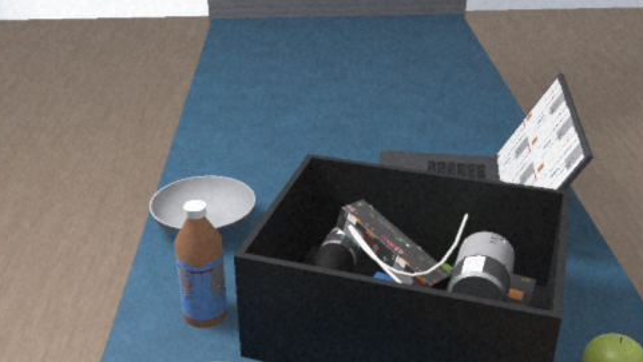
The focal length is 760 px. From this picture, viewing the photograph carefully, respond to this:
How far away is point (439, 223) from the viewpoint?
1198 millimetres

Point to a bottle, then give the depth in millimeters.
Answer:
[201,269], 1058 millimeters

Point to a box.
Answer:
(391, 246)

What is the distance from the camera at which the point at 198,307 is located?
1090mm

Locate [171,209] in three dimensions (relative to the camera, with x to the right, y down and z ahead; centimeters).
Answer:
(-27.0, 5.1, 136.6)

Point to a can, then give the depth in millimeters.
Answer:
(484, 267), 968 millimeters

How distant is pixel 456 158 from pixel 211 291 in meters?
0.666

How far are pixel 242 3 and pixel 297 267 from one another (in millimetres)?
1613

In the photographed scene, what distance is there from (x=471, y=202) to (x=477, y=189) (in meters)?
0.026

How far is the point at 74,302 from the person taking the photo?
2524 millimetres

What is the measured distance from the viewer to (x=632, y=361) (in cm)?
96.0

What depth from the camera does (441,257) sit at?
1225mm

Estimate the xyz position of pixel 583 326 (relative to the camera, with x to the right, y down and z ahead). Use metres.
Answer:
(0.376, 0.210, 1.117)

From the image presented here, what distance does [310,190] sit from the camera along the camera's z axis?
4.045 feet

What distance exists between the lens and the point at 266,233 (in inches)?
41.47

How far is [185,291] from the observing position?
1085 mm
